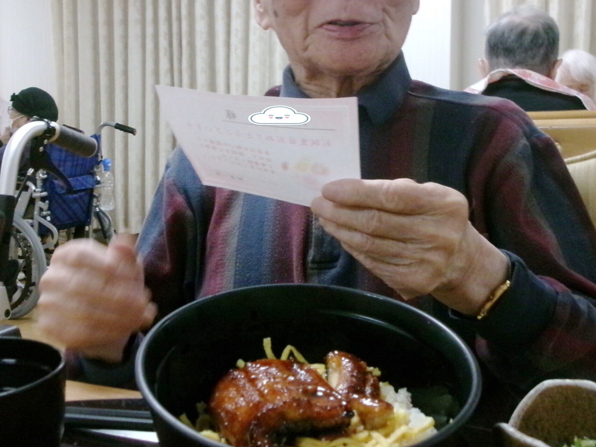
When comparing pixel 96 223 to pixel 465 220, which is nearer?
pixel 465 220

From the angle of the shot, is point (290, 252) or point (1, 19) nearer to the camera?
point (290, 252)

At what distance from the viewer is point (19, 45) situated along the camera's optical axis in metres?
5.34

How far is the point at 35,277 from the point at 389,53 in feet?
9.06

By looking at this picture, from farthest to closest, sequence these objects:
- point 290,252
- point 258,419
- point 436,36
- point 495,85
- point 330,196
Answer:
point 436,36 > point 495,85 > point 290,252 > point 330,196 > point 258,419

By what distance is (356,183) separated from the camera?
519 millimetres

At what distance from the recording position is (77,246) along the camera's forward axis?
64cm

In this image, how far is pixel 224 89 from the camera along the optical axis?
4.78 metres

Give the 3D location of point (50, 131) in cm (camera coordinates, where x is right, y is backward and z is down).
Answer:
(-58, -150, -22)

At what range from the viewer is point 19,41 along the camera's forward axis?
534cm

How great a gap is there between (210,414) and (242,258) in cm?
40

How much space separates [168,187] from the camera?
0.93 m

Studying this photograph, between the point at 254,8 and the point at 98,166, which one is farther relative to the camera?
the point at 98,166

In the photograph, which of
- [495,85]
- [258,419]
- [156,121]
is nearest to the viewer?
[258,419]

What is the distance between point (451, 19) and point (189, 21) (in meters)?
2.07

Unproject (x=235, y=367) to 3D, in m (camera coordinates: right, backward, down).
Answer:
(-0.05, -0.56, 0.12)

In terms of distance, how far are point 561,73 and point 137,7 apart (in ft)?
10.1

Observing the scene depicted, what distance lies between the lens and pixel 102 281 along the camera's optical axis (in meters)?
0.65

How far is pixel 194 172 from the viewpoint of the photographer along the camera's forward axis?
3.05ft

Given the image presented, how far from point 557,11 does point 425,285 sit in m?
3.71

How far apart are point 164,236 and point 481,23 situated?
3.62 meters

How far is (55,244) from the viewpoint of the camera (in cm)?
394

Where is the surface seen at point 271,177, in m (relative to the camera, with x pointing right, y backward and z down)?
(-0.02, -0.50, -0.04)
